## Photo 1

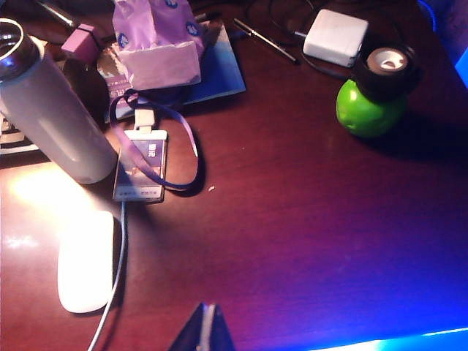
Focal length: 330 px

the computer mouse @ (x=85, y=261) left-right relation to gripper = left
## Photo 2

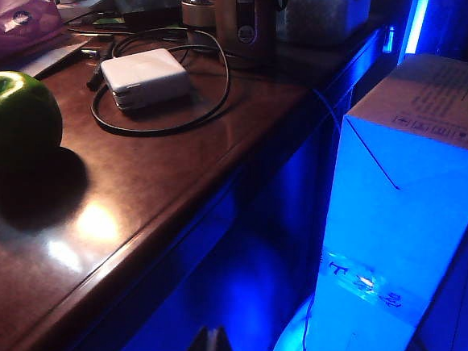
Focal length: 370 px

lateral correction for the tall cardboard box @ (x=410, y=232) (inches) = 5.9 right
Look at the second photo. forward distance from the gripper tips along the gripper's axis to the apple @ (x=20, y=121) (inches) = 7.8
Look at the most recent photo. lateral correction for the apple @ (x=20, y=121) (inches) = 6.5 left
